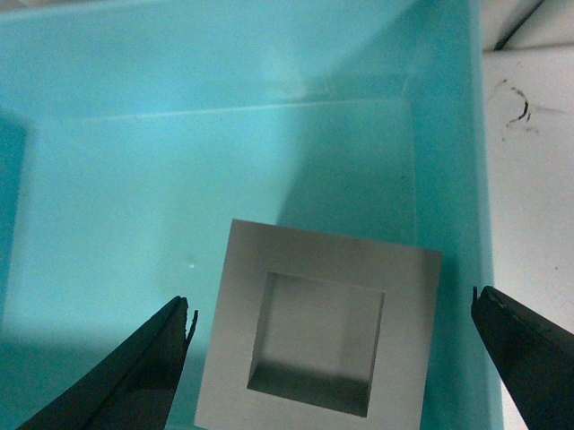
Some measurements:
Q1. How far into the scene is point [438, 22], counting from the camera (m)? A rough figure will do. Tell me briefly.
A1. Seen from the camera, point [438, 22] lies at a depth of 0.16 metres.

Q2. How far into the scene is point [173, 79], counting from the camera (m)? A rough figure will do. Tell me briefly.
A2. Seen from the camera, point [173, 79] lies at a depth of 0.22 metres.

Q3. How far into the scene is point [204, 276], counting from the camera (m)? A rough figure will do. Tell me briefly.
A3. Seen from the camera, point [204, 276] lies at a depth of 0.25 metres.

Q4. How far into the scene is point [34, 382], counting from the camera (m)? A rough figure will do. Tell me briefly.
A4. Seen from the camera, point [34, 382] lies at a depth of 0.26 metres.

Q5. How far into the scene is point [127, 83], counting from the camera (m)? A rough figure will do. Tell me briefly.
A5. Seen from the camera, point [127, 83] lies at a depth of 0.23 metres.

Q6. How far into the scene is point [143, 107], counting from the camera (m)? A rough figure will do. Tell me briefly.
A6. Seen from the camera, point [143, 107] lies at a depth of 0.26 metres.

